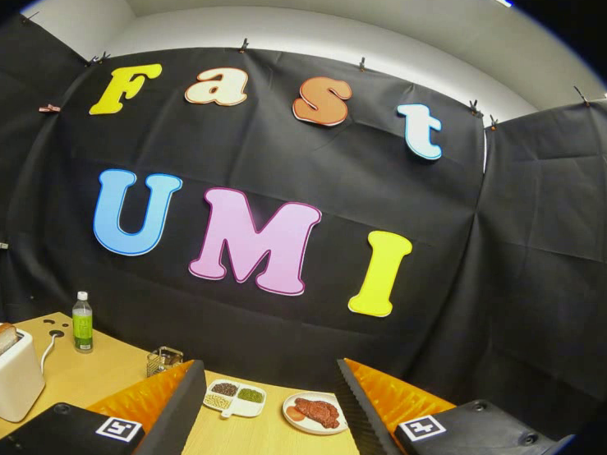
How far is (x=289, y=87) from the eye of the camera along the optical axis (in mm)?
848

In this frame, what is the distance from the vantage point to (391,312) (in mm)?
803

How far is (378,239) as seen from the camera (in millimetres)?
820

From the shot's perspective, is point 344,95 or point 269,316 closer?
point 269,316

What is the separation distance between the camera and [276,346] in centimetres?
74.2

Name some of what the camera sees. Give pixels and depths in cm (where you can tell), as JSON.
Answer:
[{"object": "green-labelled bottle", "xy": [82, 322], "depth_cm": 50.8}, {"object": "white toaster", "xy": [1, 376]}, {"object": "small glass container", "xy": [163, 359]}]

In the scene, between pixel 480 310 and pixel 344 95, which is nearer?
pixel 480 310

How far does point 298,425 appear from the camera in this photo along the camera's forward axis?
44.3 centimetres

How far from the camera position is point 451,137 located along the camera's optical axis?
0.91 m

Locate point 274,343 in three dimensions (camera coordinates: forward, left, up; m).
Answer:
(0.743, 0.082, -0.403)

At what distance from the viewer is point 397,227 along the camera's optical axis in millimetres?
834

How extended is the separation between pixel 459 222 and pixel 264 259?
706mm

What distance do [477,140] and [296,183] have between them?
0.84 m

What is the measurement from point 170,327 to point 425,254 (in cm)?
87.5

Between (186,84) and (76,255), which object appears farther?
(186,84)

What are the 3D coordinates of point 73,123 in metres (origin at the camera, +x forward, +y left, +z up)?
(0.739, 0.940, 0.554)

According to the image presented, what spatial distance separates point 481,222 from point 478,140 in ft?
1.41

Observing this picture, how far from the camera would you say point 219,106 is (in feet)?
2.67
